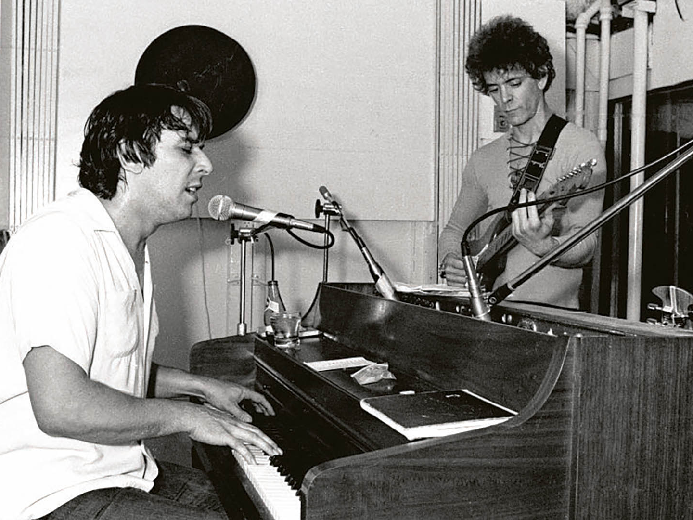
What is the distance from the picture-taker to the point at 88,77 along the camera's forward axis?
409 centimetres

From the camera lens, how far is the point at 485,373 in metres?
1.86

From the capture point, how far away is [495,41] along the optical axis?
314cm

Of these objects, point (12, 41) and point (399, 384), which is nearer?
point (399, 384)

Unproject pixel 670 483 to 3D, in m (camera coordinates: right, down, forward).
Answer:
(0.58, 0.40, 1.55)

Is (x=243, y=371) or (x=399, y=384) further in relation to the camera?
(x=243, y=371)

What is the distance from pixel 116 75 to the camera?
4121mm

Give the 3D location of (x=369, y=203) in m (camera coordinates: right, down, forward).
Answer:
(0.12, -0.29, 4.49)

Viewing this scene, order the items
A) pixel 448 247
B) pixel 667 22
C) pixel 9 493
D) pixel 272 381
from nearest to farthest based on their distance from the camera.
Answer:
1. pixel 9 493
2. pixel 272 381
3. pixel 448 247
4. pixel 667 22

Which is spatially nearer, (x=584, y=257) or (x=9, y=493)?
(x=9, y=493)

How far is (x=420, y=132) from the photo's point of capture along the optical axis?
4539mm

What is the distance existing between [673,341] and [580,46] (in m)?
3.45

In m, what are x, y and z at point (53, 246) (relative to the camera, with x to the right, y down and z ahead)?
(-0.66, -0.03, 1.98)

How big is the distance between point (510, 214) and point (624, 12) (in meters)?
2.12

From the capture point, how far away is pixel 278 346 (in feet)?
9.08

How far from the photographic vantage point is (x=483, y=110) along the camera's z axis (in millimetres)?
4539

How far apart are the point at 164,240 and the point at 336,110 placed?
107cm

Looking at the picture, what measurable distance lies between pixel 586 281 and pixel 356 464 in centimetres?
359

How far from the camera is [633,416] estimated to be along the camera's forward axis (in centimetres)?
153

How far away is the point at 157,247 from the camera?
168 inches

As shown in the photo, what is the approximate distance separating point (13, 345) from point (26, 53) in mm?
2383

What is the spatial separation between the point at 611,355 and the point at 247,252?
306cm

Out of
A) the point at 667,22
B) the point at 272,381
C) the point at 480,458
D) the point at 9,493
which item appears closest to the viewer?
the point at 480,458
